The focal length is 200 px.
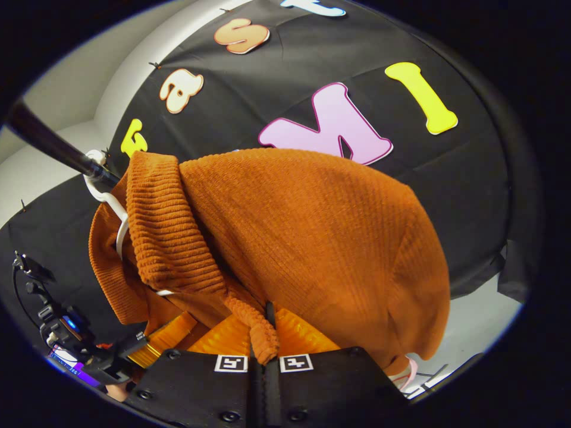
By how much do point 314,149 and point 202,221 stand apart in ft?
1.69

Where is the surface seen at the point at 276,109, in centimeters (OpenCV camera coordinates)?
(-1.6, -37.5, 51.7)

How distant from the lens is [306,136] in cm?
53.7

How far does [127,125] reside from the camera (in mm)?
644

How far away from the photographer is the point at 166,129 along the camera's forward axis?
63.3cm

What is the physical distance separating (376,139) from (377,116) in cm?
8.2

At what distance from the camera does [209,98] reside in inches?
21.23

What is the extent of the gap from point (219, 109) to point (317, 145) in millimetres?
375

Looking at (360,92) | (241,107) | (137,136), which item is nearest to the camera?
(360,92)

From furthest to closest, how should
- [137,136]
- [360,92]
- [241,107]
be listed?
1. [137,136]
2. [241,107]
3. [360,92]

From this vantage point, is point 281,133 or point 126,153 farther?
point 126,153

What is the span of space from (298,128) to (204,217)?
20.53 inches

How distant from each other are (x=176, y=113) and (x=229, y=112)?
0.26 metres

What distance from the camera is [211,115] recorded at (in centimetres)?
57.4

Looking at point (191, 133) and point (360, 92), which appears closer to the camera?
point (360, 92)

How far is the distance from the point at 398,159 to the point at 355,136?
0.509 ft

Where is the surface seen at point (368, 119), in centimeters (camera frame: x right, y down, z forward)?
(25.0, -31.0, 45.3)

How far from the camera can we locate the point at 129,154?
2.375 ft

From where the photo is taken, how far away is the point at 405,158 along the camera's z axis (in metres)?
0.48

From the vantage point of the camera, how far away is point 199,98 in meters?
0.54

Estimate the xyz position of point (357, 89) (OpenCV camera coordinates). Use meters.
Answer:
(0.224, -0.410, 0.414)

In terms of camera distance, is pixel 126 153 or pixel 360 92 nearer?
pixel 360 92

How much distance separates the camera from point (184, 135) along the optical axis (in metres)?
0.64
